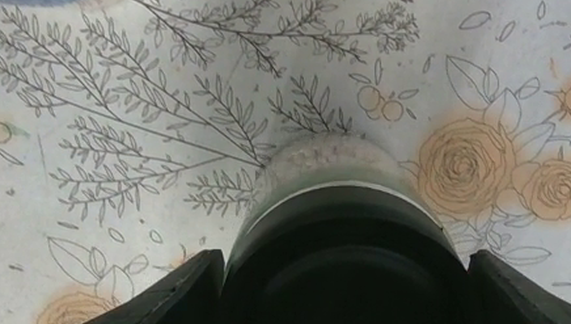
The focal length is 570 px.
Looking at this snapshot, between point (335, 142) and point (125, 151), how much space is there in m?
0.082

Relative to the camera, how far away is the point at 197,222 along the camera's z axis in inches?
9.16

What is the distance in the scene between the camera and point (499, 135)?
22.2 centimetres

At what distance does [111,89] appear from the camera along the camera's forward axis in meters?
0.222

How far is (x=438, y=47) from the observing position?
215 millimetres

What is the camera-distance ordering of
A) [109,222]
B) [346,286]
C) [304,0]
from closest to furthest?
[346,286] → [304,0] → [109,222]

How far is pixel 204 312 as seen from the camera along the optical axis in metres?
0.124

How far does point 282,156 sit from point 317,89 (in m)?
0.029

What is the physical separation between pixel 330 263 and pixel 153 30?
0.135m

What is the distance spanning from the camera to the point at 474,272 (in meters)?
0.131

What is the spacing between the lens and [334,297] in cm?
11.8

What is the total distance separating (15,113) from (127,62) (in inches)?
1.85

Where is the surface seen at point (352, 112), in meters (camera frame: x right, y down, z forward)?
(0.027, -0.019, 0.221)

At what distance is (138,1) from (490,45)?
133 mm

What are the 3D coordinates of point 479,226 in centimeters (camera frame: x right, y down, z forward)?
(8.2, 2.7, 23.0)

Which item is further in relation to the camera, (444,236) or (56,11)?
(56,11)

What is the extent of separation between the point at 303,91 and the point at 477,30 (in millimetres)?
71

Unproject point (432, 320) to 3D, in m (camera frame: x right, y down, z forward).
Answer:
(0.032, 0.034, 0.118)

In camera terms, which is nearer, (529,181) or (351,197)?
(351,197)

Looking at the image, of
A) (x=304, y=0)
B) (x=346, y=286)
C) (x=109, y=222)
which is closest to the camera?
(x=346, y=286)

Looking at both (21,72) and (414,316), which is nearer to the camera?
(414,316)

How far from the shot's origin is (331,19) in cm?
21.4

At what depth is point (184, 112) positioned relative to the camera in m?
0.223
